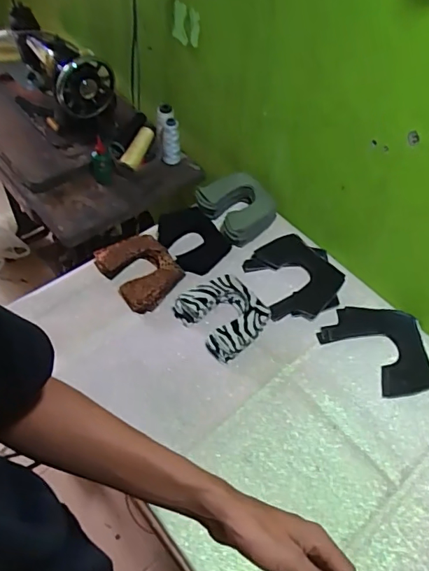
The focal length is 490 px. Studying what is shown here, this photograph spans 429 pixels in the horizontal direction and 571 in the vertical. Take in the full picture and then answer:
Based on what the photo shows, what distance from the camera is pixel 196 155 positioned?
3.951 ft

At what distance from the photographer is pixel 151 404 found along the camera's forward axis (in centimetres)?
82.9

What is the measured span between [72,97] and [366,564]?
1.00 m

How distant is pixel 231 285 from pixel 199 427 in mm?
280

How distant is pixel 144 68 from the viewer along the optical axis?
3.946 feet

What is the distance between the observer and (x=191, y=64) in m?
1.05

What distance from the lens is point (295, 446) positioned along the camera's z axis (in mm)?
802

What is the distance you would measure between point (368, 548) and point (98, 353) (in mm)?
531

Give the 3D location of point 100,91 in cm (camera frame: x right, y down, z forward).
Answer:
(-25.2, -42.9, 108.8)

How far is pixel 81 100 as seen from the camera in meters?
1.07

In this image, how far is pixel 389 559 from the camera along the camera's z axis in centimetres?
71.7

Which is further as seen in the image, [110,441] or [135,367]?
[135,367]

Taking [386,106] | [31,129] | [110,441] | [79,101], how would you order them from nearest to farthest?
[110,441], [386,106], [79,101], [31,129]

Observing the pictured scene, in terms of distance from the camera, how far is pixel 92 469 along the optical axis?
0.46 meters

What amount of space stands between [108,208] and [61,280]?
9.31 inches

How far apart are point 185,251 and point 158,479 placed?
626 millimetres

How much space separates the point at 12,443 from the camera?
17.48 inches

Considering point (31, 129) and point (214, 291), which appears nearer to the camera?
point (214, 291)

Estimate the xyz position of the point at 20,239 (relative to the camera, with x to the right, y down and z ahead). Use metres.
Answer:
(-0.683, -0.161, 1.741)

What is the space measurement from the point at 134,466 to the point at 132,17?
3.464 ft

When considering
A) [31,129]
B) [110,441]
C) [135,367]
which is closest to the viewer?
[110,441]

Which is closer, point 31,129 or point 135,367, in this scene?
point 135,367

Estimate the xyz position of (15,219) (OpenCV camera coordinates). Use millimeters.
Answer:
(-709, -236, 1765)
